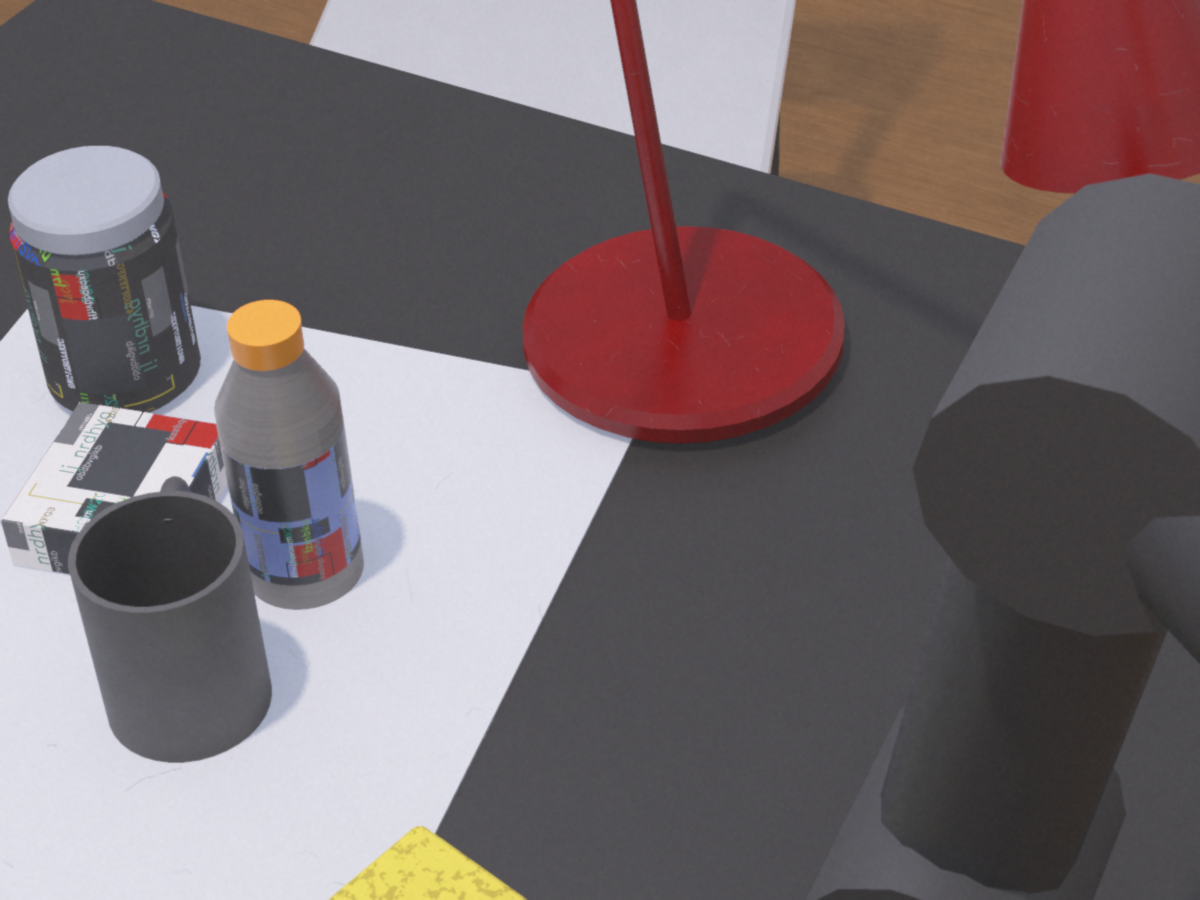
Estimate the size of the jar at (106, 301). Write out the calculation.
Actual size ≈ 12.4 cm
Edge pixels: (76, 148), (128, 409)
Size in pixels = √((128 − 76)² + (409 − 148)²) = 266 px
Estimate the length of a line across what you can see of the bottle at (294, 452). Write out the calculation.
Actual size ≈ 5.2 cm
Edge pixels: (224, 464), (346, 444)
Size in pixels = √((346 − 224)² + (464 − 444)²) = 124 px
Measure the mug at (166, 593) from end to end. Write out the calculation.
Actual size ≈ 11.1 cm
Edge pixels: (140, 495), (209, 757)
Size in pixels = √((209 − 140)² + (757 − 495)²) = 271 px
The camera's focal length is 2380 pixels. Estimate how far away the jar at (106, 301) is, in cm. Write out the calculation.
Depth = focal length × actual size ÷ size in pixels = 2380 × 12.4 ÷ 266 = 110.9 cm
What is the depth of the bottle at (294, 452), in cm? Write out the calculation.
Depth = focal length × actual size ÷ size in pixels = 2380 × 5.2 ÷ 124 = 99.8 cm
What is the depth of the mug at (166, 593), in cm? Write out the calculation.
Depth = focal length × actual size ÷ size in pixels = 2380 × 11.1 ÷ 271 = 97.5 cm
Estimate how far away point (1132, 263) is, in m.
0.620
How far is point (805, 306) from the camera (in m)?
1.157
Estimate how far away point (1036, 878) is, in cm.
74.7
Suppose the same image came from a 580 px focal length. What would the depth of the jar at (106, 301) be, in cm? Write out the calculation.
Depth = focal length × actual size ÷ size in pixels = 580 × 12.4 ÷ 266 = 27.0 cm
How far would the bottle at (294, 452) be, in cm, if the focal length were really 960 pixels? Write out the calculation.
Depth = focal length × actual size ÷ size in pixels = 960 × 5.2 ÷ 124 = 40.3 cm
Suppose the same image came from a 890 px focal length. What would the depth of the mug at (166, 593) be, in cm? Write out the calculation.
Depth = focal length × actual size ÷ size in pixels = 890 × 11.1 ÷ 271 = 36.5 cm
